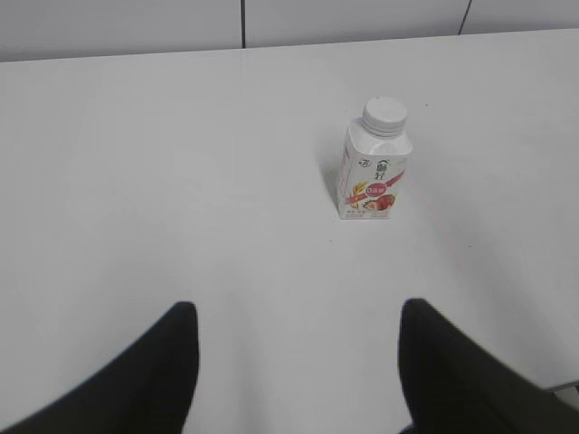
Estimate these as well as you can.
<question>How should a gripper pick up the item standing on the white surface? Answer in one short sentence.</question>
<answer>Grip it gently around the sides and keep it upright so that it isn't crushed or tipped over.</answer>
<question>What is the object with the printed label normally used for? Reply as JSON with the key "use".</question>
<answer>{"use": "holding a drink"}</answer>
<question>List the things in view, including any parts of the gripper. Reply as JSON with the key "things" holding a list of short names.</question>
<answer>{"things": ["small bottle with a white cap", "white tabletop", "two dark gripper fingers"]}</answer>
<question>Depth difference? the surface at (x=513, y=130) vs. the surface at (x=172, y=277).</question>
<answer>17.2 centimetres</answer>
